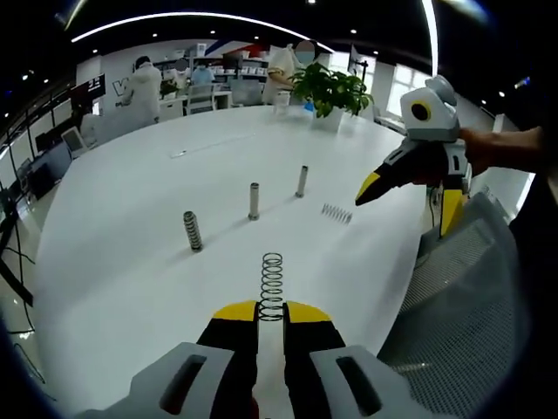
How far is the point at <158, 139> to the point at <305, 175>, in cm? Somewhere around 60.7 centimeters.
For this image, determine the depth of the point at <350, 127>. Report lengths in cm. Close to 96.4 centimeters.
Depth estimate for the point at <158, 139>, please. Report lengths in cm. 56.1 centimeters from the camera.
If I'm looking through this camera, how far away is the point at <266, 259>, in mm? Estimated at 224 millimeters.
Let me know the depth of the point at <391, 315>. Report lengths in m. Somewhere near 0.171 meters.
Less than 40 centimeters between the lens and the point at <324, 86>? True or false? False.
